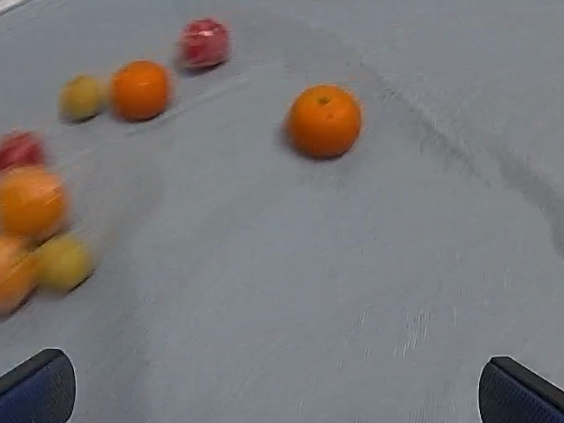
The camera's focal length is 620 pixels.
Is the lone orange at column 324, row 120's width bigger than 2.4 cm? yes
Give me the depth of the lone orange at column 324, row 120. 30.0 cm
